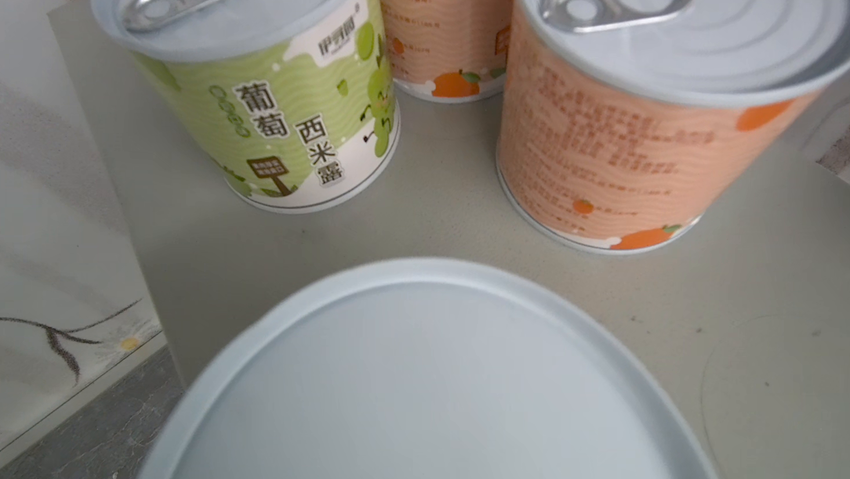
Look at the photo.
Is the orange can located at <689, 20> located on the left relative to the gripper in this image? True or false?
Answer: False
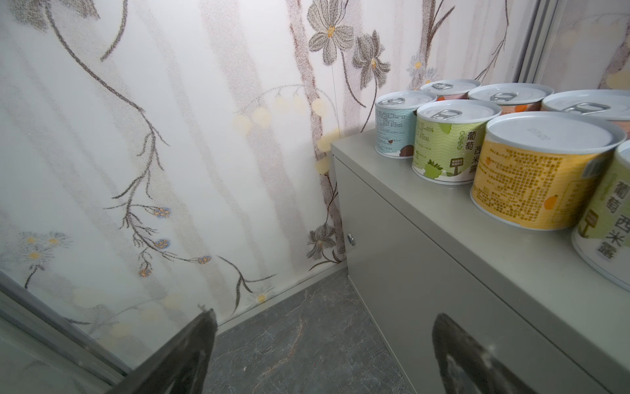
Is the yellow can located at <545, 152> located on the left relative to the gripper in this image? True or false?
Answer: False
